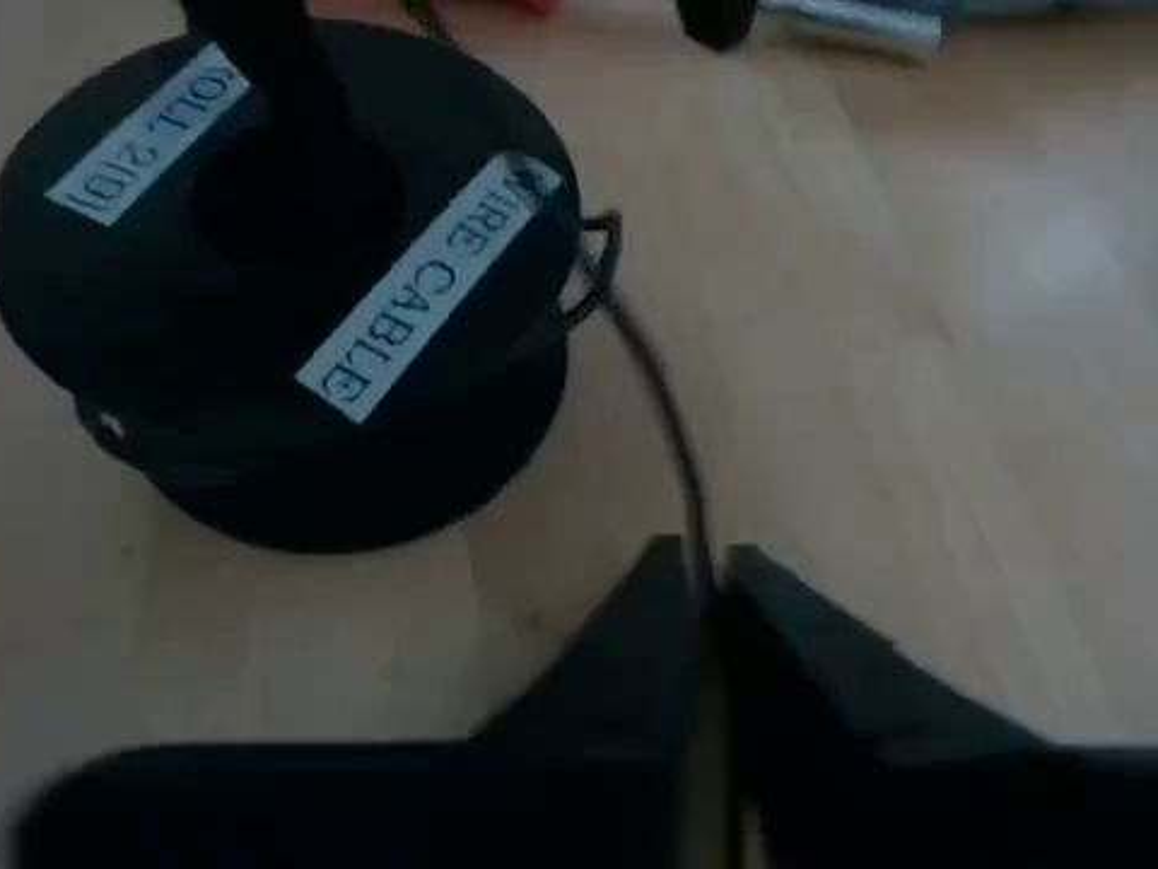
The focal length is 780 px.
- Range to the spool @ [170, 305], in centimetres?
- Approximately 8 centimetres.
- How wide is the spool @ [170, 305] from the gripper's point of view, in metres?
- The spool @ [170, 305]: about 0.07 metres.
